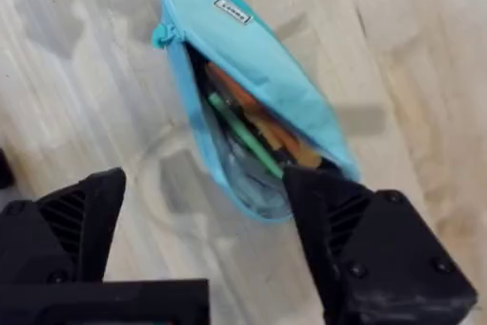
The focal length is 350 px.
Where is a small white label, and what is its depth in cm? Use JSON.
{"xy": [222, 3], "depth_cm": 30.1}
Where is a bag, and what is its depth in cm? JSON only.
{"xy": [210, 30], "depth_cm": 26.9}
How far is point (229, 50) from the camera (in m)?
0.265
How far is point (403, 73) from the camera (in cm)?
33.2
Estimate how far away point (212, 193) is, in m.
0.377
